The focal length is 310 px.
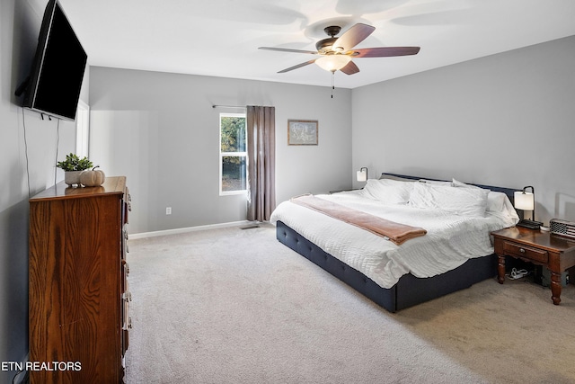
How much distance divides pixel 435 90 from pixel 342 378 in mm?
4128

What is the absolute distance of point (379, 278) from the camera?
2502mm

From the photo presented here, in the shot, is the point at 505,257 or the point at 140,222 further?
the point at 140,222

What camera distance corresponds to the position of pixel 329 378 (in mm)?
1837

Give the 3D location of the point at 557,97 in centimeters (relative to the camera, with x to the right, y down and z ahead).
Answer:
(281, -98, 322)

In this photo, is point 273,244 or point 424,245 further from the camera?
point 273,244

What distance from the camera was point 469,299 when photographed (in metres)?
2.78

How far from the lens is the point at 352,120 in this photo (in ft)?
20.3

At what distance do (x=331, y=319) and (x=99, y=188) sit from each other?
1.91 m

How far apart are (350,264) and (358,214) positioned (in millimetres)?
792

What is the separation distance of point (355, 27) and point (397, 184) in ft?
8.95

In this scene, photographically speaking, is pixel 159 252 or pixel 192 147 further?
pixel 192 147

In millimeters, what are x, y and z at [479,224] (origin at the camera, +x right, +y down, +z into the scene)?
(1957, 330, 3156)

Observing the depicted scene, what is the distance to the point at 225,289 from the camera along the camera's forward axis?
3.02 meters

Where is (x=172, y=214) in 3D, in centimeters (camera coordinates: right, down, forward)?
(-179, 35, 483)

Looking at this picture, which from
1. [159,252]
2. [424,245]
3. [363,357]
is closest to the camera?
[363,357]

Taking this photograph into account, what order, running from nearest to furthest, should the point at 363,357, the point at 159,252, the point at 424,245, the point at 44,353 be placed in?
1. the point at 44,353
2. the point at 363,357
3. the point at 424,245
4. the point at 159,252

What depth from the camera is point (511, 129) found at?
3.63 metres

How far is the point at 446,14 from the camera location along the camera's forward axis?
8.72ft

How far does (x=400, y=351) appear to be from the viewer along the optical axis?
2.08 m

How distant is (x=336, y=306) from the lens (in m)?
2.68

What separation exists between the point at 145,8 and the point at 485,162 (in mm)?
4096

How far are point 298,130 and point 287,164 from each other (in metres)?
0.65
